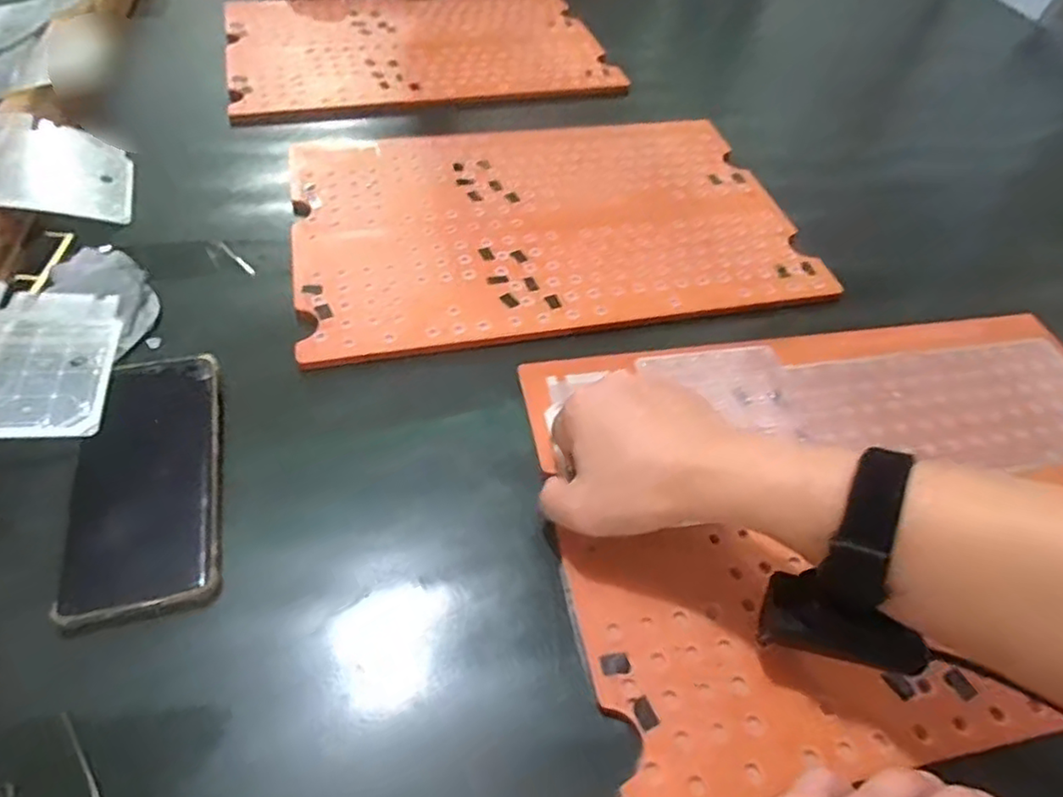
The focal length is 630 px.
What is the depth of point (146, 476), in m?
0.359
